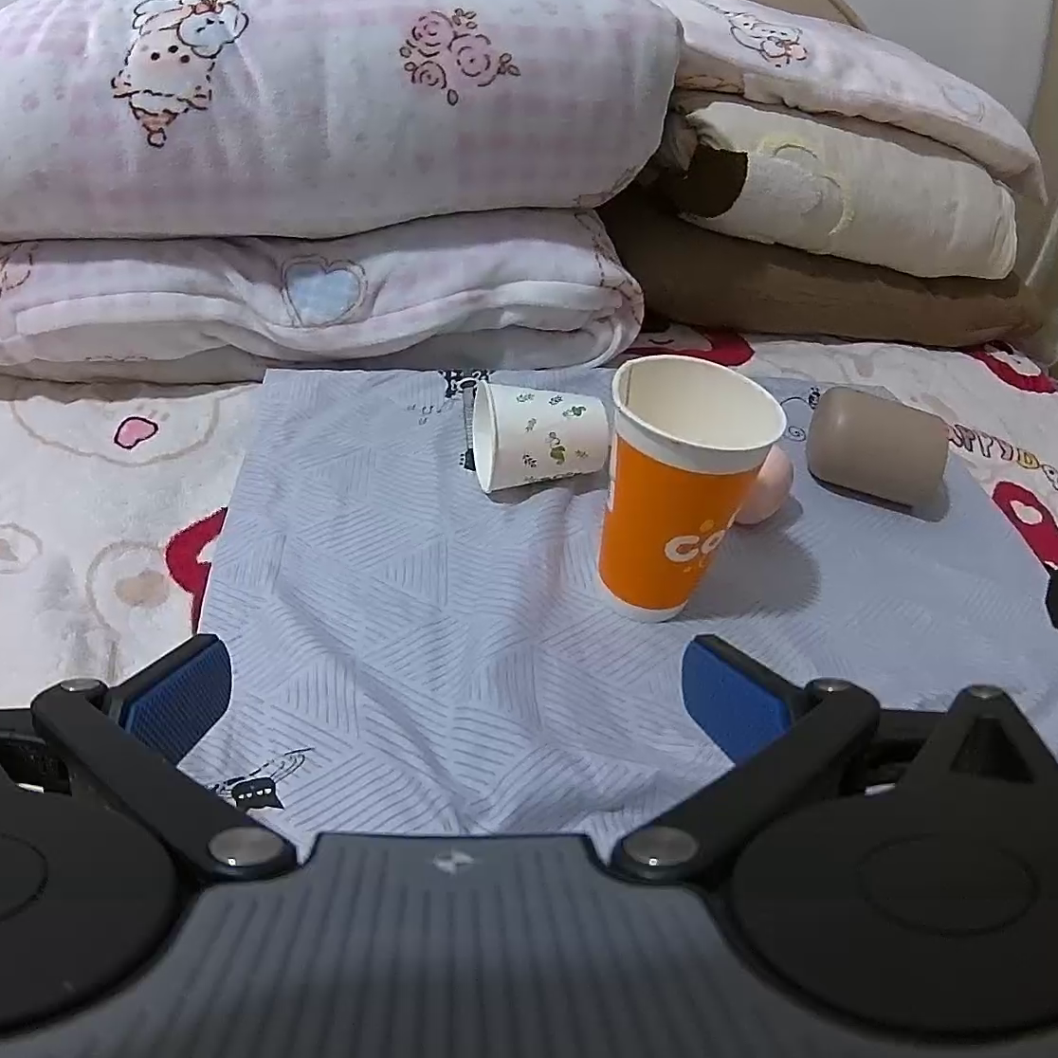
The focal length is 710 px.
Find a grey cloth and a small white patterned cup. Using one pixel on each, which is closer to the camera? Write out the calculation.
Grey cloth: pixel (402, 612), depth ≈ 39.1 cm
Small white patterned cup: pixel (535, 446), depth ≈ 44.3 cm
Comparison: 39.1 < 44.3
Answer: grey cloth
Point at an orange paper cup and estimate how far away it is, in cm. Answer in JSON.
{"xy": [677, 499], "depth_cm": 32.6}
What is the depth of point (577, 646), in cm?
37.4
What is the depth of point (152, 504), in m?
0.46
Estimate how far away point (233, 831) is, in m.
0.06
